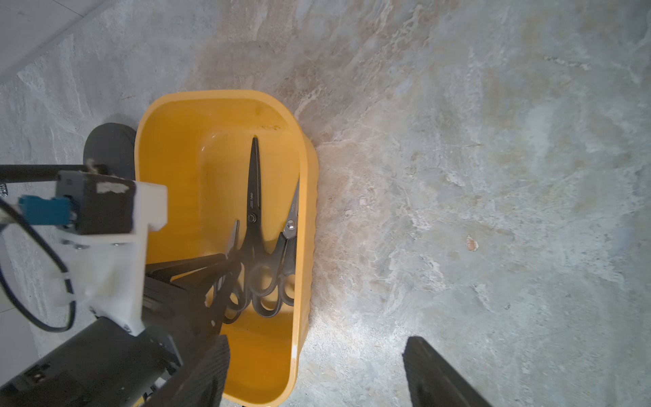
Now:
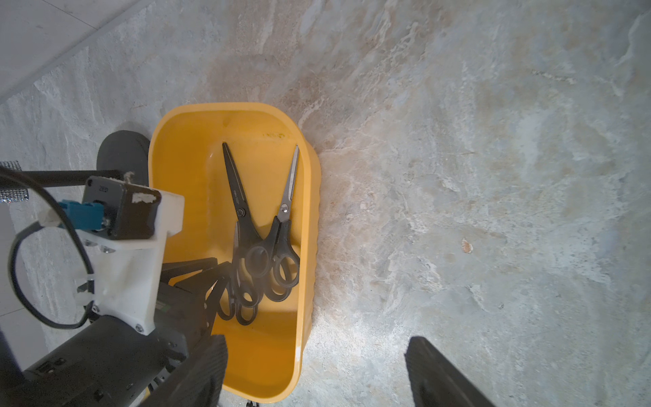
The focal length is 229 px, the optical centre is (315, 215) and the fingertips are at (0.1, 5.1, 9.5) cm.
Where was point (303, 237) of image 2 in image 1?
[299, 234]
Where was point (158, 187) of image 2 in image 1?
[141, 180]
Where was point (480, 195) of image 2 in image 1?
[486, 189]
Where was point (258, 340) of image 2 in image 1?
[254, 342]
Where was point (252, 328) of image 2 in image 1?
[246, 329]
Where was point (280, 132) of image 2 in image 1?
[275, 124]
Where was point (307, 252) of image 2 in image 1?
[303, 250]
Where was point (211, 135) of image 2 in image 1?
[202, 126]
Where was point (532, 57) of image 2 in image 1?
[544, 41]
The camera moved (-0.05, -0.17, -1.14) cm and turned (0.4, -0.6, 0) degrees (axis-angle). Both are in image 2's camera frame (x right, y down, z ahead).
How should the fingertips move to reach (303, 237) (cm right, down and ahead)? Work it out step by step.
Match in image 1: (299, 234)
Lens distortion: small
Corrected for the turn = (299, 234) rotated by (-0.4, 0.6, 0) degrees = (301, 236)
Disparity in x = 301 - 303 = -2 px, too small to triangulate
Estimated depth ≈ 17.5 cm
Right of the camera = (x - centre x) · depth / focal length = (303 - 315) · 17.5 / 229 = -0.9 cm
Down from the camera = (y - centre y) · depth / focal length = (237 - 215) · 17.5 / 229 = 1.7 cm
From the fingertips = (right, down, depth) - fingertips = (-0.9, 1.7, 17.5) - (0.1, 5.1, 9.5) = (-1.0, -3.4, 8.0) cm
Between the fingers? no
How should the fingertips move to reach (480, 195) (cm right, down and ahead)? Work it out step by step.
Match in image 1: (486, 189)
Lens distortion: small
Corrected for the turn = (486, 189) rotated by (-0.4, 0.6, 0) degrees = (490, 190)
Disparity in x = 490 - 480 = 10 px
Pixels from centre = 490 - 315 = 175 px
Depth = (focal length · move right - pixels from centre · move ahead) / disparity = (229 · (-0.05) - 175 · (-1.14)) / 10 = (-11.45 - (-199.5)) / 10 = 188.05 / 10 = 18.8 cm
Right of the camera = (x - centre x) · depth / focal length = (480 - 315) · 18.8 / 229 = 13.5 cm
Down from the camera = (y - centre y) · depth / focal length = (195 - 215) · 18.8 / 229 = -1.6 cm
From the fingertips = (right, down, depth) - fingertips = (13.5, -1.6, 18.8) - (0.1, 5.1, 9.5) = (13.4, -6.7, 9.3) cm
Between the fingers? no
